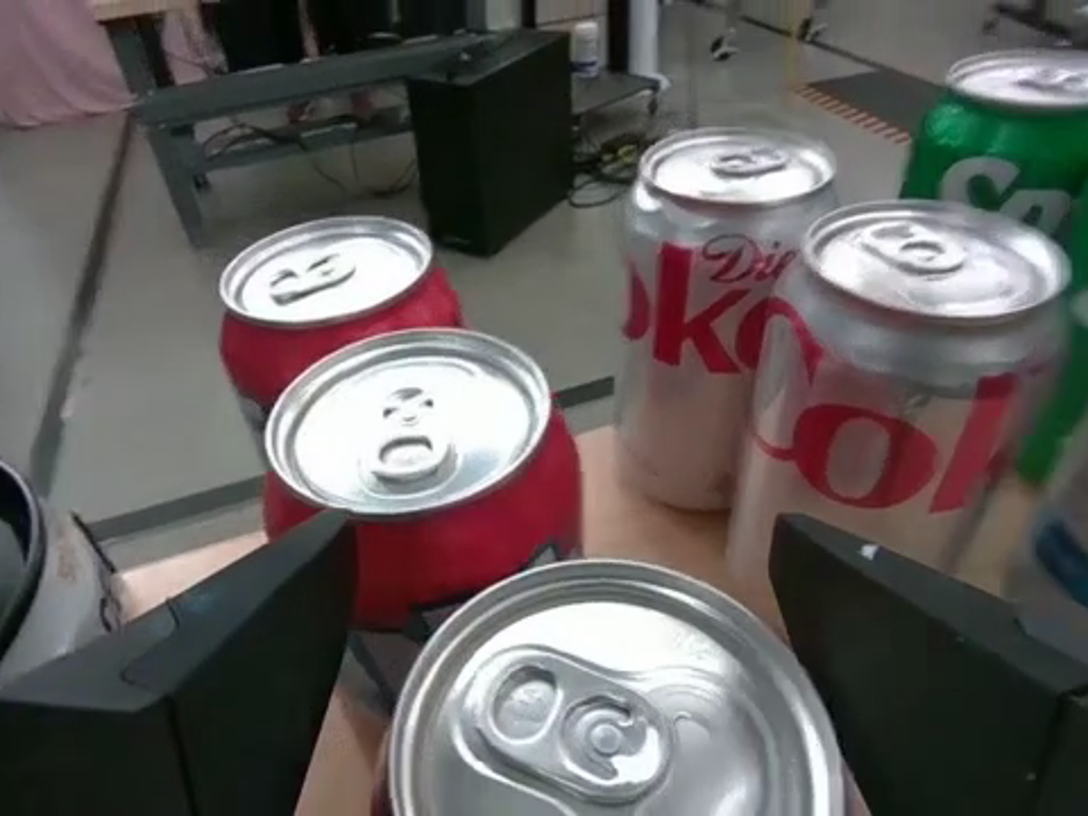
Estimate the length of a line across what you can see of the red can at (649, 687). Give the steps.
Actual size: about 5.2 cm
Edge pixels: (402, 687), (814, 687)
Size in pixels = 814 - 402 = 412 px
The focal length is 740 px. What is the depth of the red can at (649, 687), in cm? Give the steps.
Depth = focal length * actual size / size in pixels = 740 * 5.2 / 412 = 9.3 cm
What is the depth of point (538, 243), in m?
2.44
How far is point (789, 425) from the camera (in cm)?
18.1
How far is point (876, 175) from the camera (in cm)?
260.0
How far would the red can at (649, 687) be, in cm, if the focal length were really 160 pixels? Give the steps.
Depth = focal length * actual size / size in pixels = 160 * 5.2 / 412 = 2.0 cm
